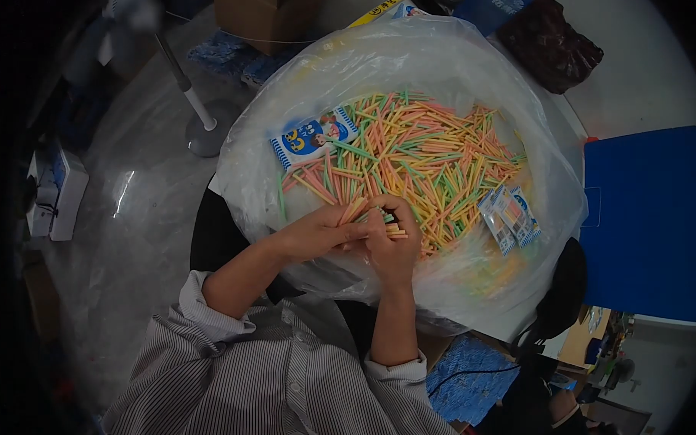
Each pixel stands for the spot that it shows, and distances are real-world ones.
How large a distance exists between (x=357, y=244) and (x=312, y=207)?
0.235 feet

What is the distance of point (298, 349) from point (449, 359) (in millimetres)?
380

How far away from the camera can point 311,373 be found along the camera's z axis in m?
0.243

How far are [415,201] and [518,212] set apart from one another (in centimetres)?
20.8

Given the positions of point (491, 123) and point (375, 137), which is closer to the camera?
point (375, 137)

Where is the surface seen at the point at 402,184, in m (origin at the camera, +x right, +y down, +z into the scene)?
(0.072, -0.045, 0.305)

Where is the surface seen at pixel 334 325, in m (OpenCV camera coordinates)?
(-0.029, 0.201, 0.406)

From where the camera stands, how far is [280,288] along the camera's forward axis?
44.0cm

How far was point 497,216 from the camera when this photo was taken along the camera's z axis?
332 millimetres

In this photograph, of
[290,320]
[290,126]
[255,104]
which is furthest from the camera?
[290,320]

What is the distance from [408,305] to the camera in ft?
0.866

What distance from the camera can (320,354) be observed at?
275 mm

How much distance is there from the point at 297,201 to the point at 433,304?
0.793 feet

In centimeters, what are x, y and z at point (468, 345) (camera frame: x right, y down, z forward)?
(28.2, 30.8, 44.6)

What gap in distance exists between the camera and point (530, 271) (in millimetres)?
338

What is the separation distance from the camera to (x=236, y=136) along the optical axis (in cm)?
20.5

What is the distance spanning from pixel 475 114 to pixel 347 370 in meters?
0.475

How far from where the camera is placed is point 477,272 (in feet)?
1.064

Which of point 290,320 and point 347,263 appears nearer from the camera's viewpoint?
point 347,263

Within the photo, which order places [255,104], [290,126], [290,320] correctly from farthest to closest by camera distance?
[290,320] > [290,126] > [255,104]

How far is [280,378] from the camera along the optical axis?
0.722ft

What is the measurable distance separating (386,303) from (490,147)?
324mm

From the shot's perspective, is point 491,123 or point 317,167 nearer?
point 317,167
